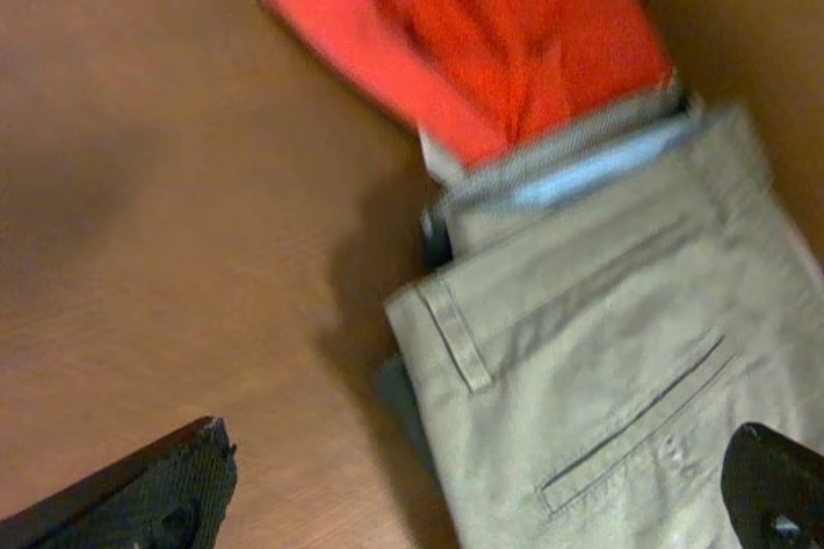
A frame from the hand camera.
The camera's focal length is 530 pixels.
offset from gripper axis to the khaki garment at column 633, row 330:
Right 79 mm, down 79 mm
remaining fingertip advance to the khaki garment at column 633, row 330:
161 mm
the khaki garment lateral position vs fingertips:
Right 79 mm
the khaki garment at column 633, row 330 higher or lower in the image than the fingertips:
Higher
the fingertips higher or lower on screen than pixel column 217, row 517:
Higher
